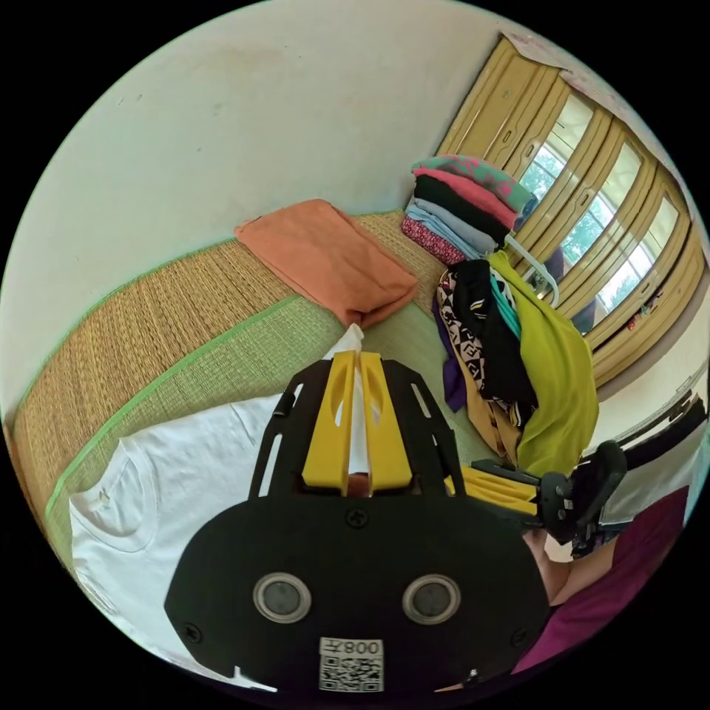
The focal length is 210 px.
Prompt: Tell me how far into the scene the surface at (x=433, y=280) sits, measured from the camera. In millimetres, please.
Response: 614 mm

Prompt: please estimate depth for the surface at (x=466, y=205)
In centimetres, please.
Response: 55 cm

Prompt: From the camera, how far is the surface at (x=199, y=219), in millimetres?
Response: 328 mm

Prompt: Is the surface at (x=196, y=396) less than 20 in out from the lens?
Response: yes

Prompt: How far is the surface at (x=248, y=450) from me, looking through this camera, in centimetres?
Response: 24 cm

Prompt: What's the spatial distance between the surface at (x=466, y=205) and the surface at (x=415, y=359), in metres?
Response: 0.62 m

